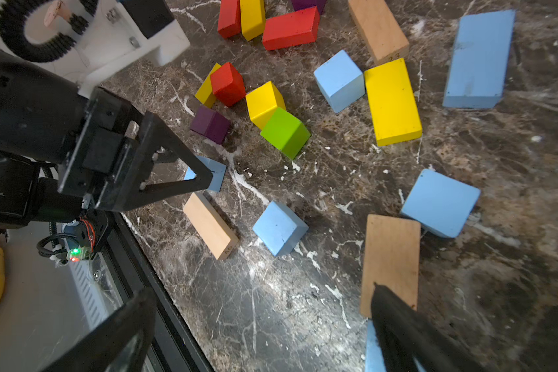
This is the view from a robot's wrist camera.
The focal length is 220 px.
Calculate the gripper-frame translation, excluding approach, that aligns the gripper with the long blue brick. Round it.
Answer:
15 cm right / 8 cm up
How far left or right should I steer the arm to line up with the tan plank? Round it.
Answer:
8 cm right
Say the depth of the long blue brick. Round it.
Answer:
About 15 cm
